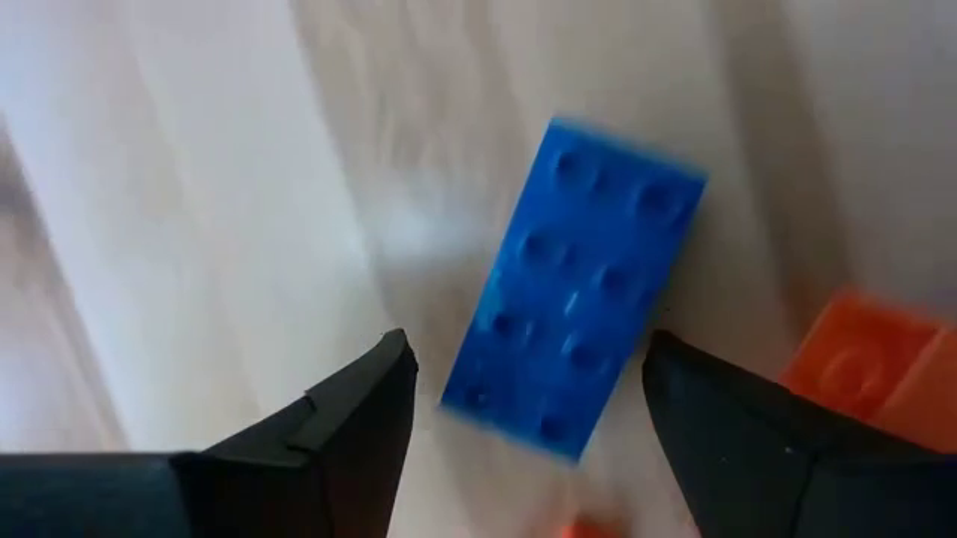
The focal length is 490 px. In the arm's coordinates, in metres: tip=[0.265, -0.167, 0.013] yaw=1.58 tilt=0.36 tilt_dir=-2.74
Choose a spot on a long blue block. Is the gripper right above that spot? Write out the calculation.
Long blue block: pixel (576, 289)
Where the gripper would land: (527, 357)
Offset right in the image ~ 0.010 m
Offset up in the image ~ 0.017 m
Image right, in the arm's axes = (cos(yaw), sin(yaw)) = (cos(1.58), sin(1.58)) = (-0.009, 1.000)
Image up, in the arm's axes = (-sin(yaw), cos(yaw)) = (-1.000, -0.009)
Move = offset right * image right + offset up * image up = 0.010 * (-0.009, 1.000) + 0.017 * (-1.000, -0.009) = (-0.017, 0.010) m
Goal = tip + move = (0.265, -0.167) + (-0.017, 0.010) = (0.248, -0.157) m
Distance to move = sqrt((-0.017)**2 + 0.010**2) = 0.01972 m
Lined up (within 0.02 m)? 0.01972 < 0.02, so yes
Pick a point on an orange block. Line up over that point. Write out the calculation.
Orange block: pixel (875, 366)
Where the gripper would land: (527, 357)
Offset right in the image ~ 0.063 m
Offset up in the image ~ 0.002 m
Image right, in the arm's axes = (cos(yaw), sin(yaw)) = (cos(1.58), sin(1.58)) = (-0.009, 1.000)
Image up, in the arm's axes = (-sin(yaw), cos(yaw)) = (-1.000, -0.009)
Move = offset right * image right + offset up * image up = 0.063 * (-0.009, 1.000) + 0.002 * (-1.000, -0.009) = (-0.003, 0.063) m
Goal = tip + move = (0.265, -0.167) + (-0.003, 0.063) = (0.262, -0.104) m
Distance to move = sqrt((-0.003)**2 + 0.063**2) = 0.063 m
Lined up already (within 0.02 m)? 0.063 >= 0.02, so no
